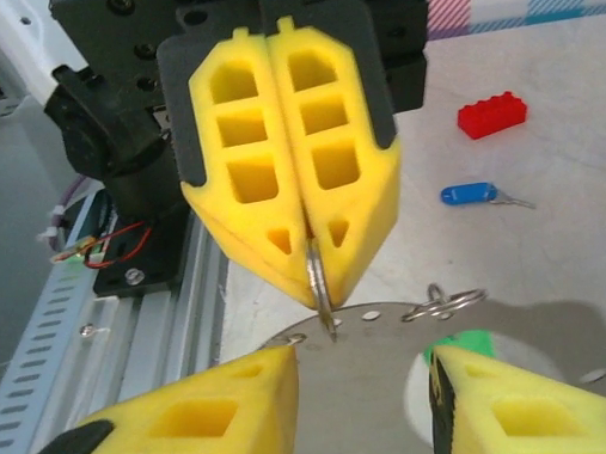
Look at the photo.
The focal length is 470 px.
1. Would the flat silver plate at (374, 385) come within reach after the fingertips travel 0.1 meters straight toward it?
No
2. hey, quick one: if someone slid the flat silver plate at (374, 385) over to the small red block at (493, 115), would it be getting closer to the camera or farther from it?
Farther
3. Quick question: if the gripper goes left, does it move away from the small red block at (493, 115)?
Yes
